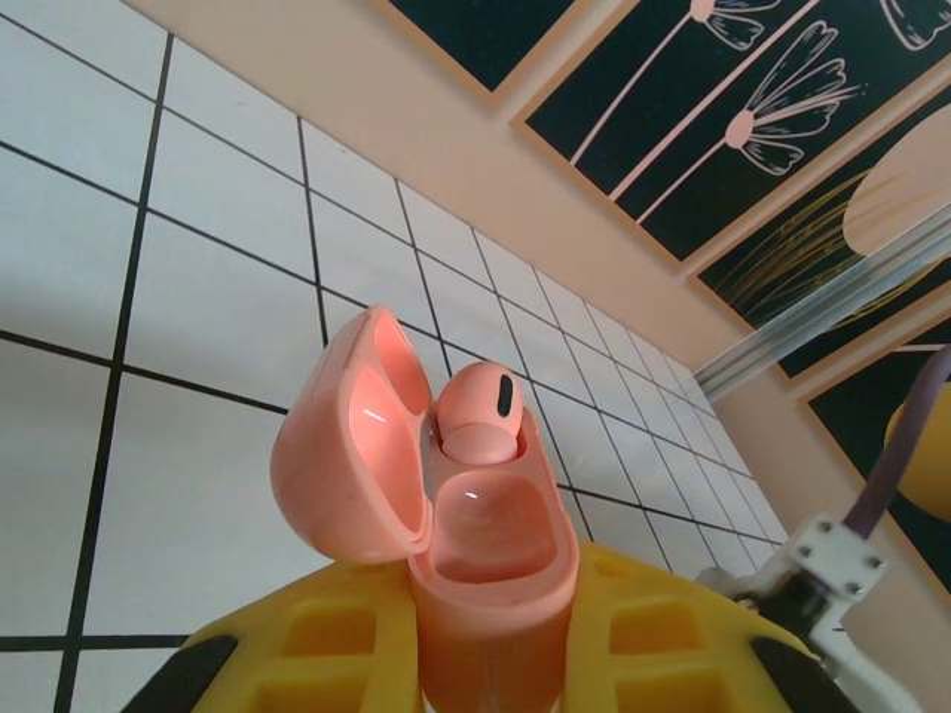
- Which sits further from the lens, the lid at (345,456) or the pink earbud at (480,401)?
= pink earbud
